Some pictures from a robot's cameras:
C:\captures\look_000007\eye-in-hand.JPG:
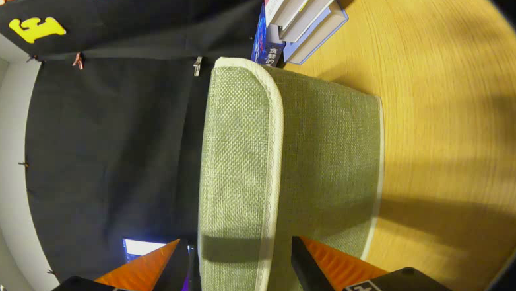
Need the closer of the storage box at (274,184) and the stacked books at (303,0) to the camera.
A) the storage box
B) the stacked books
A
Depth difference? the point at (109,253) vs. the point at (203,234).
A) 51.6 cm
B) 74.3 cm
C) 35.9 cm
B
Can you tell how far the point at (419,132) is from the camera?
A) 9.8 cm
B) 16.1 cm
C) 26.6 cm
B
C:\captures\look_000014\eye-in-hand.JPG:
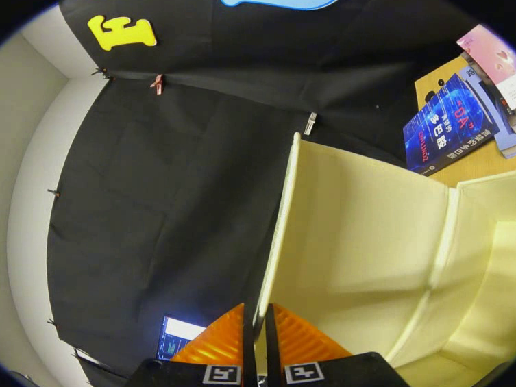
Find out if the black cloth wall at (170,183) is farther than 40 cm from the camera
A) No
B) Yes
B
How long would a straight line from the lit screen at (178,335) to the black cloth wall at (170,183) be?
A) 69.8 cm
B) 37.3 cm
A
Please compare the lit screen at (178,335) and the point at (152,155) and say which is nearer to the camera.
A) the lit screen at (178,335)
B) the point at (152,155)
A
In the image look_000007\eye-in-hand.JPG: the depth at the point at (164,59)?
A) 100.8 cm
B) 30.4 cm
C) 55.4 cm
A
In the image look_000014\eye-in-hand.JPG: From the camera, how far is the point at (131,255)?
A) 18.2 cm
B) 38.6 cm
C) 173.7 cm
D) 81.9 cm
D
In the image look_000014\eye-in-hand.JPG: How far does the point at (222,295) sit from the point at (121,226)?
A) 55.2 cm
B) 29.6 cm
A
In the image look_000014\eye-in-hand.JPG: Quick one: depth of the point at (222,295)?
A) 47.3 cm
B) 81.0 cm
B
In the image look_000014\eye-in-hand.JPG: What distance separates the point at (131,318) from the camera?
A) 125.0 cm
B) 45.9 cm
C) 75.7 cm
C
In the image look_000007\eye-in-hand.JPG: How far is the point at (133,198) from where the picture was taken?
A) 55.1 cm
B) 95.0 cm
B
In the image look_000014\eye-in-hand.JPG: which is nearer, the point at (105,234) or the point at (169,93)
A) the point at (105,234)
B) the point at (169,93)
A
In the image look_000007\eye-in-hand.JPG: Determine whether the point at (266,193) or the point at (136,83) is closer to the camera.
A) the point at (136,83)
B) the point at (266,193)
B
